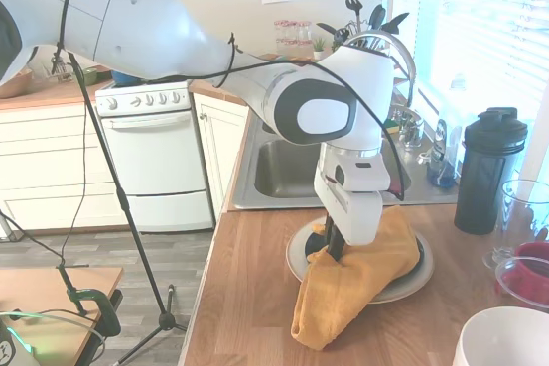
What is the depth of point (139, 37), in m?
0.392
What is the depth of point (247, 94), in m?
0.579
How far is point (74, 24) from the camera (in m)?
0.379
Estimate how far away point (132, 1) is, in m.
0.379
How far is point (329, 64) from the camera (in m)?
0.492
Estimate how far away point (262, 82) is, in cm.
55.2
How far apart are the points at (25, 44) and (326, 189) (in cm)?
45.7
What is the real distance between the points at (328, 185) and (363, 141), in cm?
11.8
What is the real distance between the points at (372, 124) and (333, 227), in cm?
18.4
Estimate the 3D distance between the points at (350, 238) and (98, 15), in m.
0.404
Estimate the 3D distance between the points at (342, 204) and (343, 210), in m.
0.010
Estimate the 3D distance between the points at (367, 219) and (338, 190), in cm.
8.4
